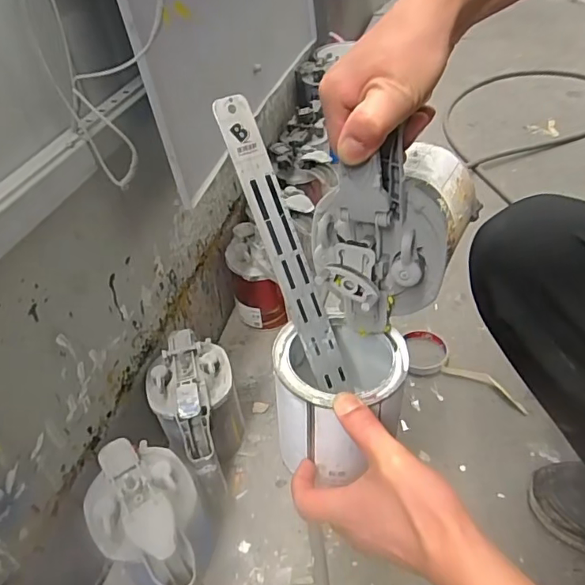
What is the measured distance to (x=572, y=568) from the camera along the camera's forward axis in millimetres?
580

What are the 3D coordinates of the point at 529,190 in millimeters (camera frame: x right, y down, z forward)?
(568, -245, 1215)

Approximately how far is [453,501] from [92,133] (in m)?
0.43

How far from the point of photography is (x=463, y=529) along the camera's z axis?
1.003 ft

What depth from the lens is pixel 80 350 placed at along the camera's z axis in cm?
53.4

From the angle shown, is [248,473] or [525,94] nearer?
[248,473]

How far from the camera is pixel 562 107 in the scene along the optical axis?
150.9 cm

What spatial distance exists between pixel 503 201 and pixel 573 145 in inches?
13.63

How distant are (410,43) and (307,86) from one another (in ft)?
3.27

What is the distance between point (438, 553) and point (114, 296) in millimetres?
431

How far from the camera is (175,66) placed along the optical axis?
1.881 feet

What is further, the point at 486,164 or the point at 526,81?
the point at 526,81

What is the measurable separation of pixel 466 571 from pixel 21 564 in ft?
1.37

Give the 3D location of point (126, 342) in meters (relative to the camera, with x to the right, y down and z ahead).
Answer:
(-0.201, 0.061, 0.615)

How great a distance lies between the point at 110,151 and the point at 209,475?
14.64 inches

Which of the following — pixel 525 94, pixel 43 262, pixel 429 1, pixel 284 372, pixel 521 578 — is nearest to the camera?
pixel 521 578

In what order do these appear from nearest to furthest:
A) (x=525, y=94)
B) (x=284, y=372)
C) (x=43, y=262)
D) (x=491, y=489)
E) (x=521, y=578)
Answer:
(x=521, y=578) → (x=284, y=372) → (x=43, y=262) → (x=491, y=489) → (x=525, y=94)

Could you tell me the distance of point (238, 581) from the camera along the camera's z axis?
0.59 metres

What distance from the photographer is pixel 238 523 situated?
64.7cm

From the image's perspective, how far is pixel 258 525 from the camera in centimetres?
64.3

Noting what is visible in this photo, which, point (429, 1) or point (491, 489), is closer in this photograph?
point (429, 1)

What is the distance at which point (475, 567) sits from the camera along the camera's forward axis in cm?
28.9

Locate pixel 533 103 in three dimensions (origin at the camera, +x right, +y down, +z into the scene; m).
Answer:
(0.727, -0.570, 1.531)
